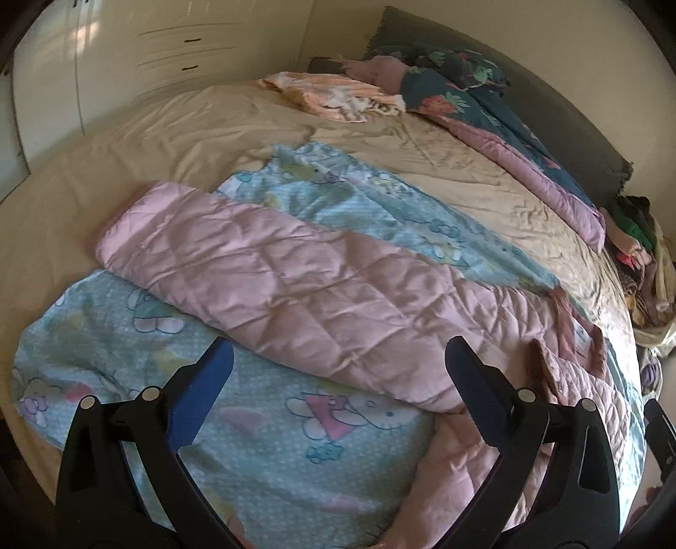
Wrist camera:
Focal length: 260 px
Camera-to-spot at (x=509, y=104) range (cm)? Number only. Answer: 115.3
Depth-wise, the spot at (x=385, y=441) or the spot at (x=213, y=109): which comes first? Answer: spot at (x=385, y=441)
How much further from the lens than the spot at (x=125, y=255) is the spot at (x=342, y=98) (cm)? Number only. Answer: 47.2
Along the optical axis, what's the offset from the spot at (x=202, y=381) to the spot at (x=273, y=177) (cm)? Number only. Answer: 27.9
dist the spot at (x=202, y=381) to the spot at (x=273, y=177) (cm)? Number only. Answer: 33.1
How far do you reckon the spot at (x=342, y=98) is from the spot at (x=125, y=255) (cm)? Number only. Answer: 73.6
